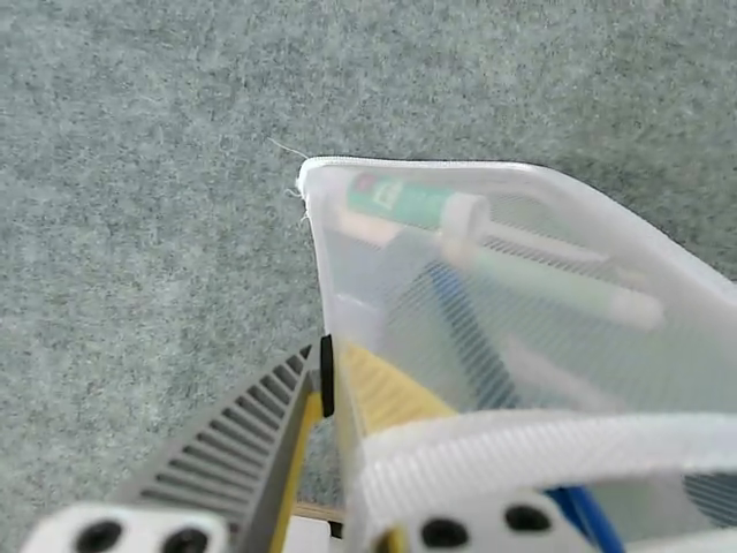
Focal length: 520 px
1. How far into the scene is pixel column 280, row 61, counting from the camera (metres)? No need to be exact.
0.25 metres
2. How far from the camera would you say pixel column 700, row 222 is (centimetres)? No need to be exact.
28 centimetres
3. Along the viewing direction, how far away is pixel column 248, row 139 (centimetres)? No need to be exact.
25 centimetres
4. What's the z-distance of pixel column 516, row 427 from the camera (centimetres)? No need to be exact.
8 centimetres
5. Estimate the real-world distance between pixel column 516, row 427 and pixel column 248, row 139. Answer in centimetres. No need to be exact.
21 centimetres
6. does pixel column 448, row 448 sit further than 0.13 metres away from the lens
no
